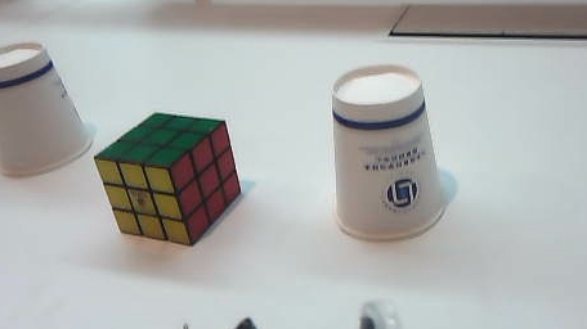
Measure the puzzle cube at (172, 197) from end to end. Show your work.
Actual size ≈ 8.7 cm
Opposite edges: (154, 115), (183, 243)
Size in the image = √((183 − 154)² + (243 − 115)²) = 131 px
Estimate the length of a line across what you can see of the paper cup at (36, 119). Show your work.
Actual size ≈ 10.1 cm
Opposite edges: (14, 45), (51, 168)
Size in the image = √((51 − 14)² + (168 − 45)²) = 128 px
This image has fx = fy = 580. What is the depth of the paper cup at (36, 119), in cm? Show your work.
Depth = focal length × actual size / size in the image = 580 × 10.1 / 128 = 45.8 cm
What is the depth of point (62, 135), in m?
0.463
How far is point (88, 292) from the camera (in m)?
0.335
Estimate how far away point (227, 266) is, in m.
0.342
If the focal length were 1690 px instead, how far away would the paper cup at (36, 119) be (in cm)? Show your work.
Depth = focal length × actual size / size in the image = 1690 × 10.1 / 128 = 133.4 cm
